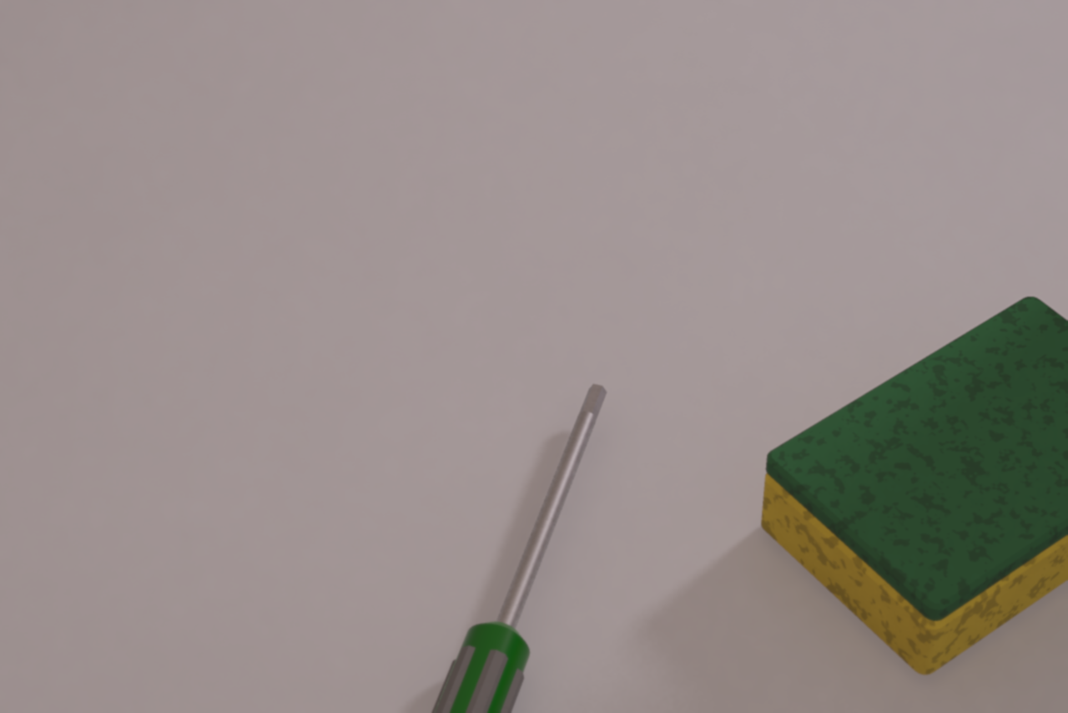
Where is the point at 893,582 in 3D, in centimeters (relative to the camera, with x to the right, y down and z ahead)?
(7.9, 4.9, 46.2)

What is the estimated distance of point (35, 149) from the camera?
60.8cm

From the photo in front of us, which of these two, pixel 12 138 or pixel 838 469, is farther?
pixel 12 138

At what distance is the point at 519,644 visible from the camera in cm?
46.6

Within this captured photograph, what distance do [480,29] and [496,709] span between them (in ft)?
0.844

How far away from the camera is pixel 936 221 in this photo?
57.9 centimetres

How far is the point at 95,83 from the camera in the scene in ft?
2.063

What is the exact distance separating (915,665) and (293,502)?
0.504 ft

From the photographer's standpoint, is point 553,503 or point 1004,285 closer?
point 553,503

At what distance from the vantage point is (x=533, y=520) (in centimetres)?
50.8

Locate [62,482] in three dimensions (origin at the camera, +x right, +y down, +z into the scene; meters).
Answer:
(-0.116, 0.031, 0.519)

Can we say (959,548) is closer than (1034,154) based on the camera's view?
Yes

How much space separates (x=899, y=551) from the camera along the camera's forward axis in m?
0.465

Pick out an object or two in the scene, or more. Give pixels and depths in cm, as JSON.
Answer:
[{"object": "sponge", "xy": [938, 489], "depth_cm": 47.7}]

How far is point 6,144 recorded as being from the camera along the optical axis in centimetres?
61.0

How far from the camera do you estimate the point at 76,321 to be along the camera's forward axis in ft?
1.833

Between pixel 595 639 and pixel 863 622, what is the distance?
0.201ft

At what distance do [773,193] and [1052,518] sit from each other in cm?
15.1
